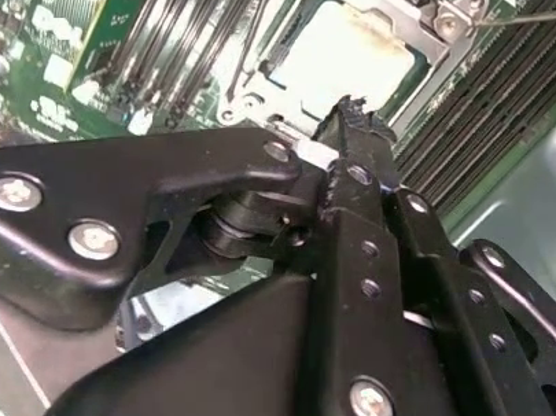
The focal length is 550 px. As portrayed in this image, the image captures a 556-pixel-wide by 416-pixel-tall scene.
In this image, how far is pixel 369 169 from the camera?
0.130 meters

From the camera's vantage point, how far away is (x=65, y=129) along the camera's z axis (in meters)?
0.244

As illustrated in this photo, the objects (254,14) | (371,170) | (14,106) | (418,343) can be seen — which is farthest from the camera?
(14,106)

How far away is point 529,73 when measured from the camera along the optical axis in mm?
208

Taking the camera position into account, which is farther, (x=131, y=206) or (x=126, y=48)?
(x=126, y=48)

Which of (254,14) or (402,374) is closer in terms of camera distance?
(402,374)

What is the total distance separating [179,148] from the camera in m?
0.098

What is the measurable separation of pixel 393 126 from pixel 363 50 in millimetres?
39

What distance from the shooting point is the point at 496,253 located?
0.120 metres

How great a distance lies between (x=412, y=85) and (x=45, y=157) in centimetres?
16.4

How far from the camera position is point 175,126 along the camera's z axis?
0.749 feet

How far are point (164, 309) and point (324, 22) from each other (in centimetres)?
19.5

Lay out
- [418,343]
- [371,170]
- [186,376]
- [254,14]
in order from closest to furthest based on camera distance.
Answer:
[186,376] < [418,343] < [371,170] < [254,14]

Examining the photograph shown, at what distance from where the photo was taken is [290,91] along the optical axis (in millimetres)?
216

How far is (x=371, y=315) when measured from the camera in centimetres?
7.7

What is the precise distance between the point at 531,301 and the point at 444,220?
149mm

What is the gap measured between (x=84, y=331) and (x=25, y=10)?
185 millimetres

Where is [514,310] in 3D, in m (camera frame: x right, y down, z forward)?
(0.046, 0.020, 0.106)

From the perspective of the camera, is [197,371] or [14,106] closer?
[197,371]

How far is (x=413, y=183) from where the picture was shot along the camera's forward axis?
9.53 inches

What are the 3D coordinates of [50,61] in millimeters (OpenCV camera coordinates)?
(-93, -60, 225)

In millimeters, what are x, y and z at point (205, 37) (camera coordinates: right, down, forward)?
(-28, -67, 211)

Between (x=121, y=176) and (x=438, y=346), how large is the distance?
0.057m
